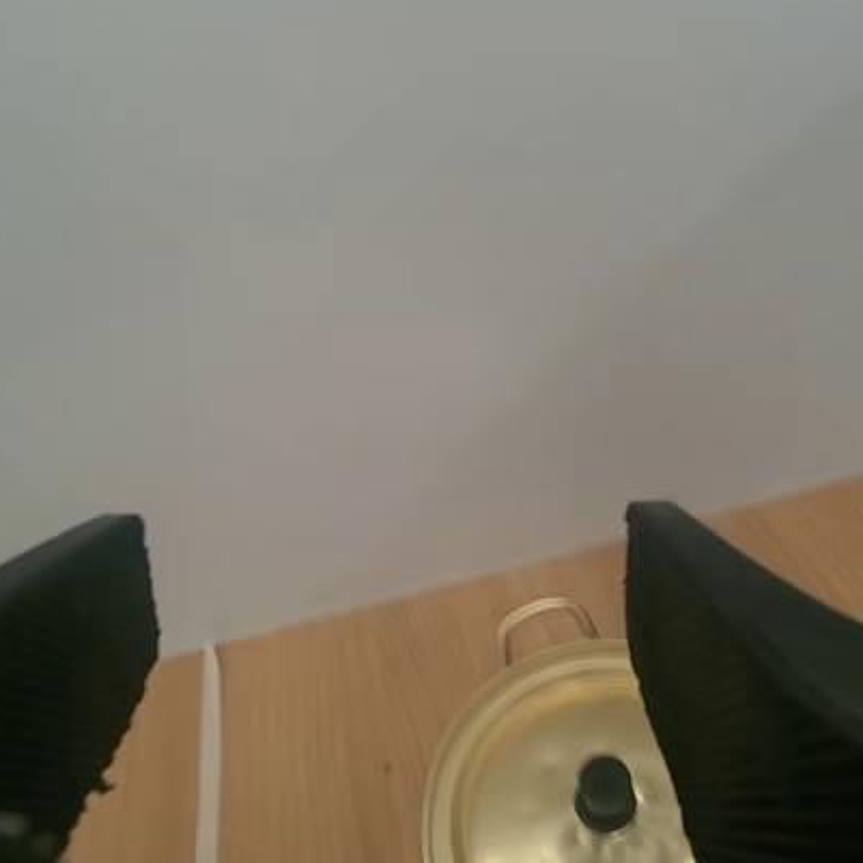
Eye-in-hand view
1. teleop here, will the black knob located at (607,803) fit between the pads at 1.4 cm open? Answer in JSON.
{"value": false}
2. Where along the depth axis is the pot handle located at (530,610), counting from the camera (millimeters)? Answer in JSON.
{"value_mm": 548}
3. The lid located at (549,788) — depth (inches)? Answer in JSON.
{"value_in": 15.1}
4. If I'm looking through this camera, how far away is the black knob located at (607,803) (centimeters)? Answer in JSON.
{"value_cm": 35.1}
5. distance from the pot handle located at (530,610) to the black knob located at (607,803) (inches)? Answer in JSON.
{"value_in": 7.9}
